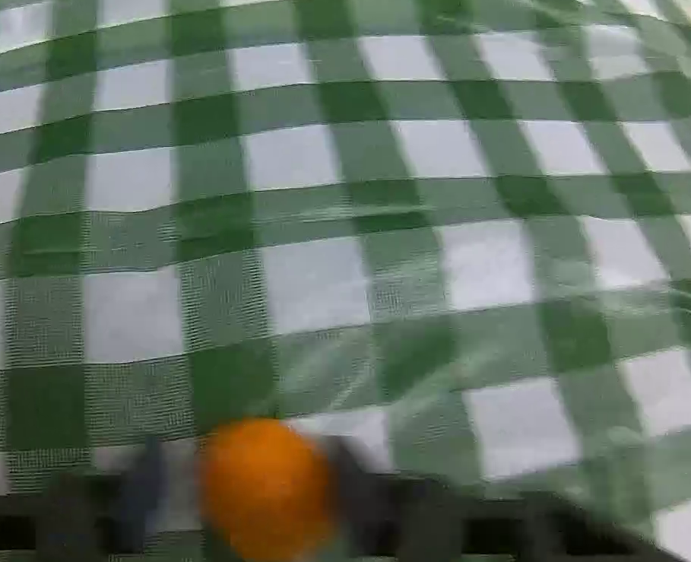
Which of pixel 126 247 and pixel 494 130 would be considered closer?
pixel 126 247

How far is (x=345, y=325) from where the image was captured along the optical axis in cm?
18.1

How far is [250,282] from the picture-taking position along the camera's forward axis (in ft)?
0.60

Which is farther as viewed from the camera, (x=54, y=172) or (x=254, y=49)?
(x=254, y=49)

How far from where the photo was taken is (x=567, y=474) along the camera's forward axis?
16.5 centimetres

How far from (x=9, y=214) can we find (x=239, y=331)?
3.94 inches

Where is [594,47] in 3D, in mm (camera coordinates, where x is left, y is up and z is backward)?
(-137, 123, -264)

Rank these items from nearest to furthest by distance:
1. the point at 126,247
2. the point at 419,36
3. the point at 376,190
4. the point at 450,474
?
the point at 450,474
the point at 126,247
the point at 376,190
the point at 419,36

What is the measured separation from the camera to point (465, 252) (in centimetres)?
19.9

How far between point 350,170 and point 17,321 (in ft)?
0.43

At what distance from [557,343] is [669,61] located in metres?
0.20

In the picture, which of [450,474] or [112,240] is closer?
[450,474]

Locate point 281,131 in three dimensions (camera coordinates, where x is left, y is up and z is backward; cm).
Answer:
(2.4, 6.0, -21.9)

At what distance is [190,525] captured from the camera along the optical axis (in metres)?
0.15

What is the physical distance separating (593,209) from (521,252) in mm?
45

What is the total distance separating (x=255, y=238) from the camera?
19.2 cm

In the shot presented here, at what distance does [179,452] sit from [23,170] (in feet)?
0.43

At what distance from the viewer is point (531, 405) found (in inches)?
6.90

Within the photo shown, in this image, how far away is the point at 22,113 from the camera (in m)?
0.21

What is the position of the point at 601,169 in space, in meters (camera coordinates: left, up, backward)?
(-0.115, 0.050, -0.231)

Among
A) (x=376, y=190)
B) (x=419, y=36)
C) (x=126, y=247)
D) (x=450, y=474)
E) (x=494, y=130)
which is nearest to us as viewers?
(x=450, y=474)

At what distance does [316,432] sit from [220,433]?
1.12 inches

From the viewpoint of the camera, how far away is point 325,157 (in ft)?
0.70
